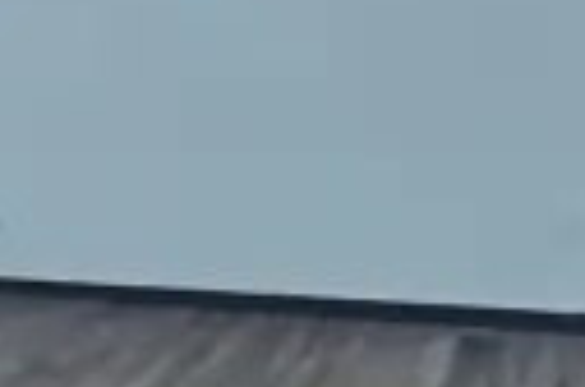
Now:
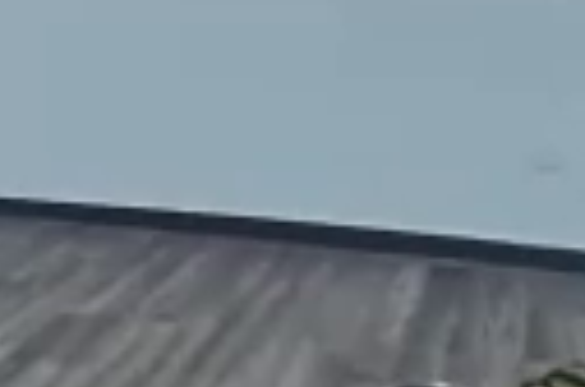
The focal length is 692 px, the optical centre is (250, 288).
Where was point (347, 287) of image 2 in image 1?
[378, 362]
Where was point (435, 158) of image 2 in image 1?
[458, 232]
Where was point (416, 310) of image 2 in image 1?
[444, 384]
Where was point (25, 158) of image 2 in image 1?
[66, 243]
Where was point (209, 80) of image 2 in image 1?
[237, 165]
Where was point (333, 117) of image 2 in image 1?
[358, 196]
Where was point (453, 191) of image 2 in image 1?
[478, 262]
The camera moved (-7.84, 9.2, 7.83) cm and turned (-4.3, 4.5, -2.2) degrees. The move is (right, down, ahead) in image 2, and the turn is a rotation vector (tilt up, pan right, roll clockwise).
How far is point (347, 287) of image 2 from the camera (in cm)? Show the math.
Match in image 1: (378, 362)
Lens distortion: small
Without the rotation = (378, 362) rotated by (4.3, -4.5, 2.2) degrees = (320, 313)
Shift in x = 320 − 347 = -27 px
Pixels from centre = 320 − 250 = 70 px
Depth = (focal length × move right − pixels from centre × move ahead) ÷ shift = (692 × (-7.84) − 70 × 7.83) ÷ (-27) = (-5425.28 − 548.1) ÷ (-27) = -5973.38 ÷ (-27) = 221.2 cm
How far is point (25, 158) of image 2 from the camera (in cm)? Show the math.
Match in image 1: (66, 243)
Lens distortion: too large to triangulate
Depth by eye ≈ 285.8 cm
